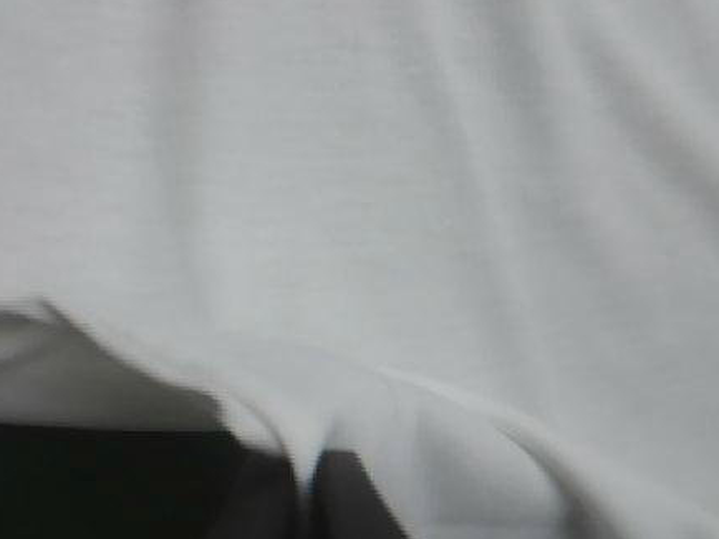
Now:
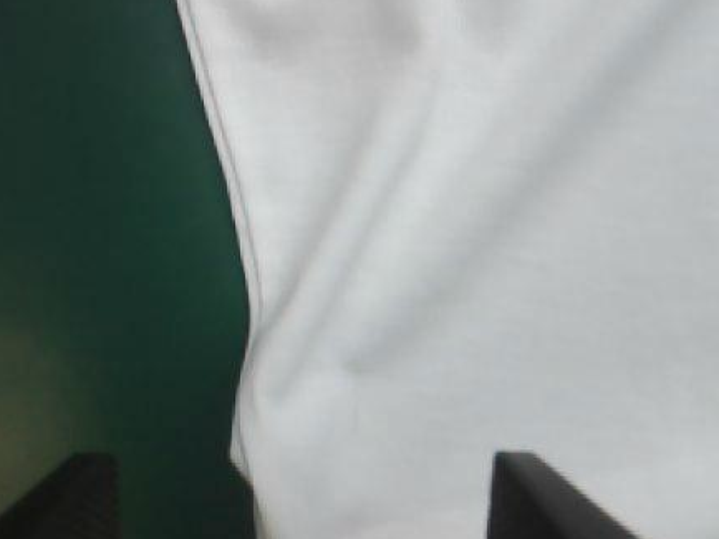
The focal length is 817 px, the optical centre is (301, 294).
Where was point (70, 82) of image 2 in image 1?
out of view
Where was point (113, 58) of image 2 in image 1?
out of view
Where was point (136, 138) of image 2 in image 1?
out of view
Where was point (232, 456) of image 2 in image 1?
out of view
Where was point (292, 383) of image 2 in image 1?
out of view
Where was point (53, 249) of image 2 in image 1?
out of view
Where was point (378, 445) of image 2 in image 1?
out of view
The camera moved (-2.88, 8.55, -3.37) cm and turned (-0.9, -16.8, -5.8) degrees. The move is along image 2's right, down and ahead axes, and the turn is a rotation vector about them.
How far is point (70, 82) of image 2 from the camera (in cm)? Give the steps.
Match in image 1: out of view, so can't triangulate
Estimated depth ≈ 21.3 cm
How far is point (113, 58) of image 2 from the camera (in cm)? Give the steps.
Match in image 1: out of view, so can't triangulate
Estimated depth ≈ 21.2 cm
